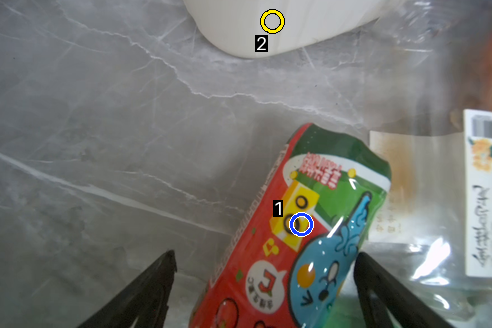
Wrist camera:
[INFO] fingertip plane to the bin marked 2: 7.1cm
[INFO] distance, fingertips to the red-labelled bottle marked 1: 3.2cm
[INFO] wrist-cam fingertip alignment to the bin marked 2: right by 0.7cm and up by 10.5cm
